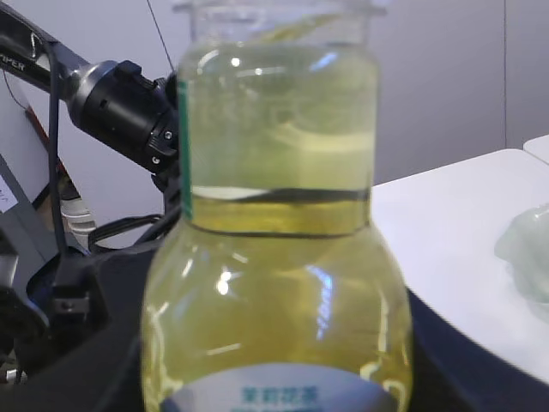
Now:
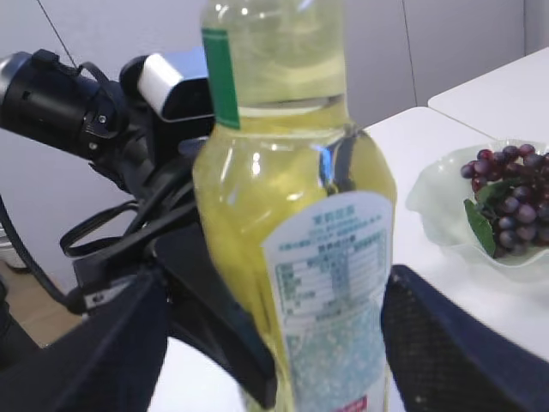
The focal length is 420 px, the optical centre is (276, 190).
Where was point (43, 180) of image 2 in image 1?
[130, 175]
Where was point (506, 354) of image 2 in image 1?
on the gripper
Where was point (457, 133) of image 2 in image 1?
out of view
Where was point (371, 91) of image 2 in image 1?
[457, 127]
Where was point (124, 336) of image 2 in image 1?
on the gripper
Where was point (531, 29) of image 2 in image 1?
out of view
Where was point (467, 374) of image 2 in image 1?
on the gripper
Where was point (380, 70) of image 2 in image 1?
[471, 107]
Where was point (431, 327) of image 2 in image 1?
on the gripper
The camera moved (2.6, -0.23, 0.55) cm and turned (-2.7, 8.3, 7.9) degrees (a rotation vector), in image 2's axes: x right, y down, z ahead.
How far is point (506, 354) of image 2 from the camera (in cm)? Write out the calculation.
Same point in image 1: it moves with the camera, so can't triangulate
Depth ≈ 7.5 cm
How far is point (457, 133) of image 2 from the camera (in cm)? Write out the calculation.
Same point in image 1: out of view, so can't triangulate
Depth ≈ 71.8 cm
